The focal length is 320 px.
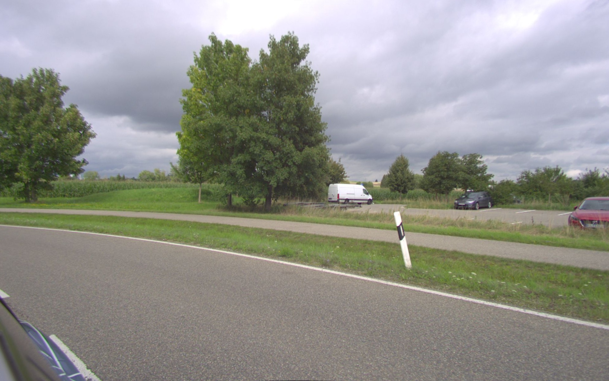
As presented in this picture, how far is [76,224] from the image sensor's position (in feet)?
45.4

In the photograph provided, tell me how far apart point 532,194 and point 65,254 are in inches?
2496

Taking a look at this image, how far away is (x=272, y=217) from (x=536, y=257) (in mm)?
11720

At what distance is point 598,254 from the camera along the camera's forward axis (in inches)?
290

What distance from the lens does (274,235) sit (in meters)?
11.1

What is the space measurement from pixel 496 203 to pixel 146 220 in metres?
28.4

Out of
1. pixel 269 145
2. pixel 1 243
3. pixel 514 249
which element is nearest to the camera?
pixel 514 249

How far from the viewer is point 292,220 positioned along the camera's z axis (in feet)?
50.1

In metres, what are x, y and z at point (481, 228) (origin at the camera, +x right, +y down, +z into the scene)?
(7.24, 1.51, 12.60)

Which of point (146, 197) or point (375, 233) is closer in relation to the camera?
point (375, 233)

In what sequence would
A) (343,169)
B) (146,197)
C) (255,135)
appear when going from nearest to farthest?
1. (255,135)
2. (146,197)
3. (343,169)

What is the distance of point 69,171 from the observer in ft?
88.1

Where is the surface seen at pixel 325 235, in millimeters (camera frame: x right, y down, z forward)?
(855, 1480, 10454)

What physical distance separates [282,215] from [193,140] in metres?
6.79

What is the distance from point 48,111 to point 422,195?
54917mm

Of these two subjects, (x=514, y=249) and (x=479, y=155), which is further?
(x=479, y=155)

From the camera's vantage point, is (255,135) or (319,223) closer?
(319,223)

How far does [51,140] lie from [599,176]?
8324 centimetres

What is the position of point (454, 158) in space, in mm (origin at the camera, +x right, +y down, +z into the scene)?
(14611, -2838, 29848)

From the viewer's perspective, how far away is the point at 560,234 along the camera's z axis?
35.8 feet

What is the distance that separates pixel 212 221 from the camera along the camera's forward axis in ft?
49.7

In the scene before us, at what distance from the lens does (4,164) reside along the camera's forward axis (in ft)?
82.4

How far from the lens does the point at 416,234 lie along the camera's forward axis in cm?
1059
